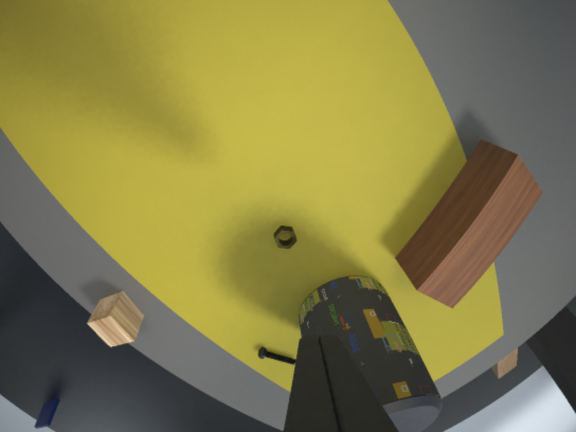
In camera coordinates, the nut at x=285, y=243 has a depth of 18.9 cm.
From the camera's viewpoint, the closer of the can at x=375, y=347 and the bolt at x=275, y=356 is the can.
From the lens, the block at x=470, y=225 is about 15.7 cm away.
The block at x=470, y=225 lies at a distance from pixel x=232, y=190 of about 14.8 cm.
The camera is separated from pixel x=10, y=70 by 11.5 cm.
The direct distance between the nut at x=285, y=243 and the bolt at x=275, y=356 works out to 11.5 cm.
